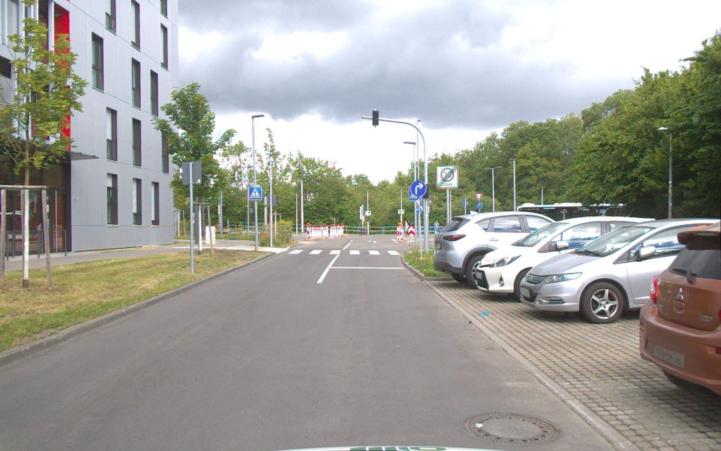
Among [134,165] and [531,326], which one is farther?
[134,165]

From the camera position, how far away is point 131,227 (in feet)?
96.0

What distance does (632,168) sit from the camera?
23.6 m

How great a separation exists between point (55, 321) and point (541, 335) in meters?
6.74

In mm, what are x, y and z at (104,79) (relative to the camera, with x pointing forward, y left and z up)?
(26857, 11622, 6000)

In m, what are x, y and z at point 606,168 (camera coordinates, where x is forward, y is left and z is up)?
(23.20, -9.19, 1.94)

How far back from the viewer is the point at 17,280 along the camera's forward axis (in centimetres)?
1244

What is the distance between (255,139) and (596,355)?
24.1m

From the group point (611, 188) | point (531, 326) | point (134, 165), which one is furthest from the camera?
point (134, 165)

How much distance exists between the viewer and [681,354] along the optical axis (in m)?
4.67

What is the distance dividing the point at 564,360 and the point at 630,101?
731 inches

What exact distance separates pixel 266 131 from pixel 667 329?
36.4 metres

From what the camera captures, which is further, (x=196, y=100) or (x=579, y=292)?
(x=196, y=100)

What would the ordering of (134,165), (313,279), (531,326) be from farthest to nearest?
(134,165) → (313,279) → (531,326)

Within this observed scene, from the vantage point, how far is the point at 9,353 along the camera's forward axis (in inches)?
258

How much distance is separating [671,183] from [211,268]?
48.4ft

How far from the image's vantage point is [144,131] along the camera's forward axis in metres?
30.9

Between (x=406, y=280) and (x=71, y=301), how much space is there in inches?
342

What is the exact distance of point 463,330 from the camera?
28.5ft

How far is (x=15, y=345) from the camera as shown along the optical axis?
6.99 meters

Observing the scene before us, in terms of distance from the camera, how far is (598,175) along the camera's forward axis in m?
23.5

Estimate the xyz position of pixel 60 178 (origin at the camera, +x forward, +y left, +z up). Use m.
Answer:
(23.78, 11.99, 1.63)

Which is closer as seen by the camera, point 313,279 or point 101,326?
point 101,326
